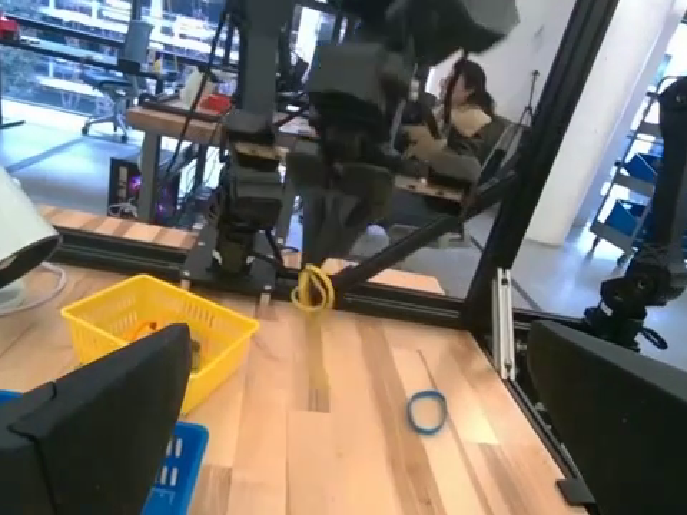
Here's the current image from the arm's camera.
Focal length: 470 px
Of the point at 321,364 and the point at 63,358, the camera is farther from the point at 321,364.
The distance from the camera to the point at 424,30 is 30.3 centimeters.
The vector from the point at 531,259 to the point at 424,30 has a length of 372.0 centimeters.
